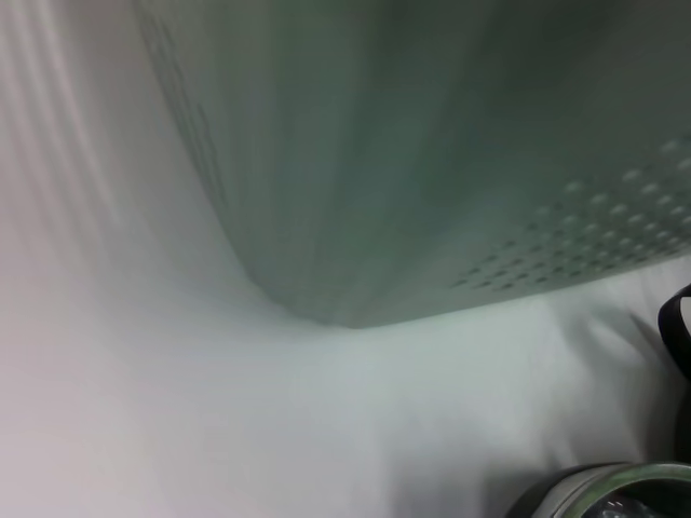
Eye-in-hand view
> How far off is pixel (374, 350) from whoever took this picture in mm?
About 210 mm.
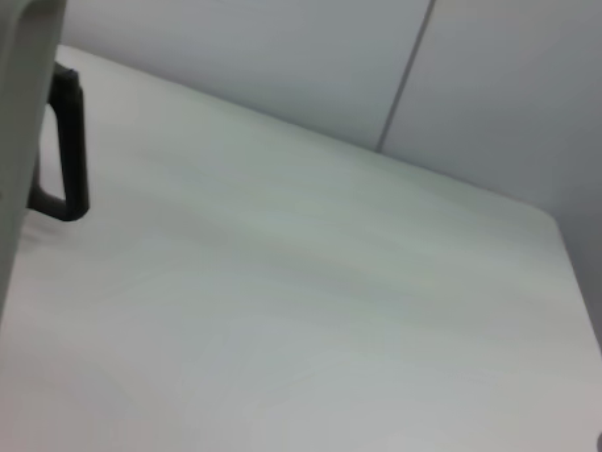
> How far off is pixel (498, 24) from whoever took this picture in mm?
About 820 mm.
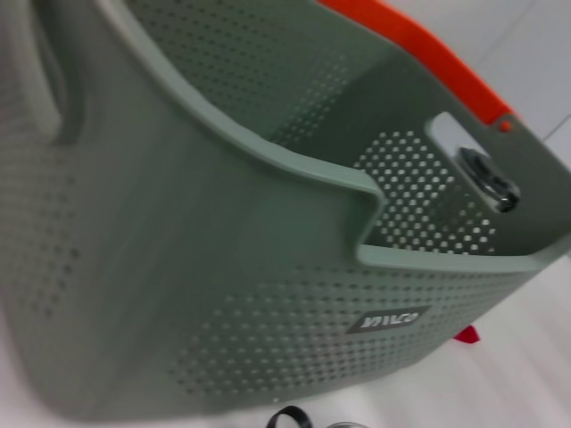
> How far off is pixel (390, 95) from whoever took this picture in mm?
About 514 mm.
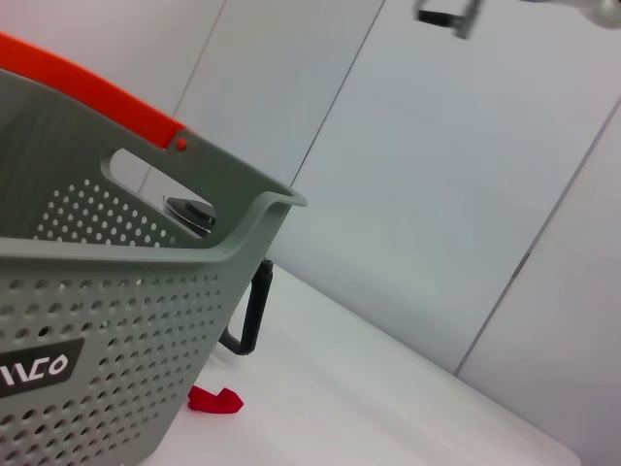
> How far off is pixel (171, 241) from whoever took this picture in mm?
About 421 mm.
